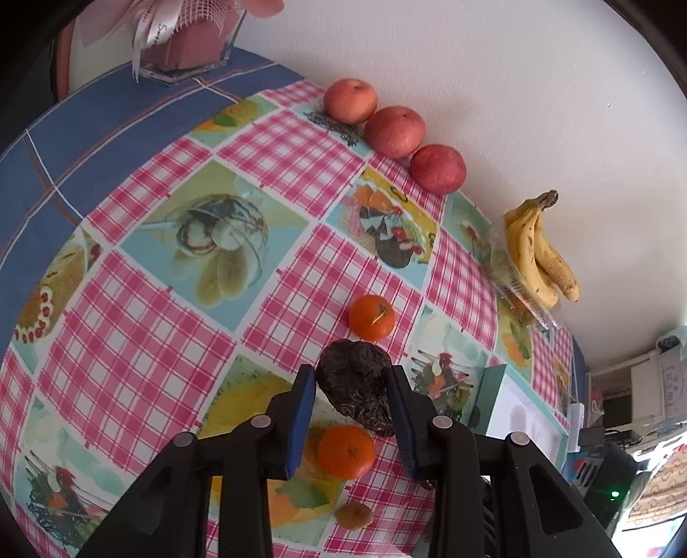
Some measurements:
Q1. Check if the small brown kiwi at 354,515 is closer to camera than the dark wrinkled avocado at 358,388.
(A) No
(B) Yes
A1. (A)

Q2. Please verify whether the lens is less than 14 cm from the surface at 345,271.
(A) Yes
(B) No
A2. (B)

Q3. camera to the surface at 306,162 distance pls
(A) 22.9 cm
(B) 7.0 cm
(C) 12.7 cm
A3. (A)

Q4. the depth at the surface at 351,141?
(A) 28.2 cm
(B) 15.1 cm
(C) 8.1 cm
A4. (A)

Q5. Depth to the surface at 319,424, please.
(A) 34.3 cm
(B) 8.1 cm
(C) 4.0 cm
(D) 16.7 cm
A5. (D)

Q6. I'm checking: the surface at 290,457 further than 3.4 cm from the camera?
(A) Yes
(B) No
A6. (A)

